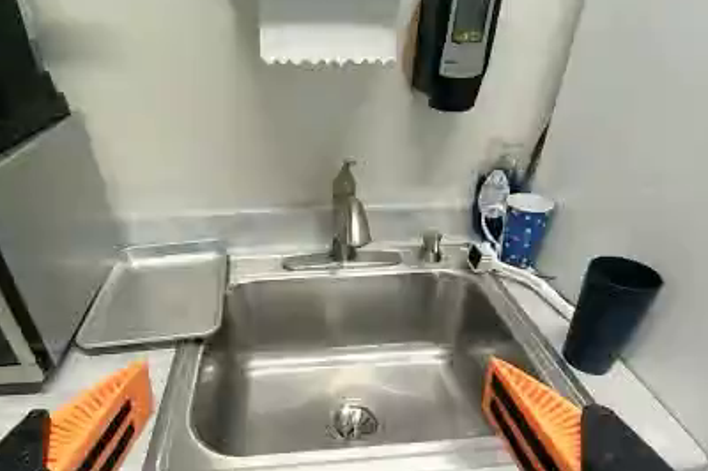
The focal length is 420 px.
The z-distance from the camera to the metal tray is 810 mm.
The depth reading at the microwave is 673 mm.
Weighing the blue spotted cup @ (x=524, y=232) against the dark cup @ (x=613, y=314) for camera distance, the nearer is the dark cup.
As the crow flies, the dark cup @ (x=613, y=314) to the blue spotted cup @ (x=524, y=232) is 282 mm.
